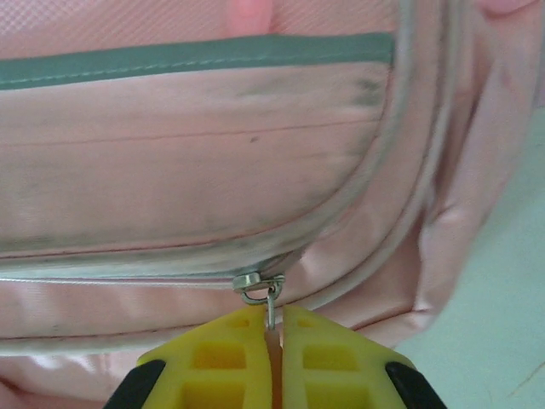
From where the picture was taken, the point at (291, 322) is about eight centimetres away.
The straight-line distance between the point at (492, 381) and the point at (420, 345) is four centimetres.
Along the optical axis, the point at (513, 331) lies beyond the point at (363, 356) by eleven centimetres.
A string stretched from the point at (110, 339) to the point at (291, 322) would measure ten centimetres.
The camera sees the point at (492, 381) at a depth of eighteen centimetres.
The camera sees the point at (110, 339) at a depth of fourteen centimetres.
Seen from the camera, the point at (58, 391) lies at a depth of sixteen centimetres.
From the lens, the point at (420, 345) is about eighteen centimetres away.
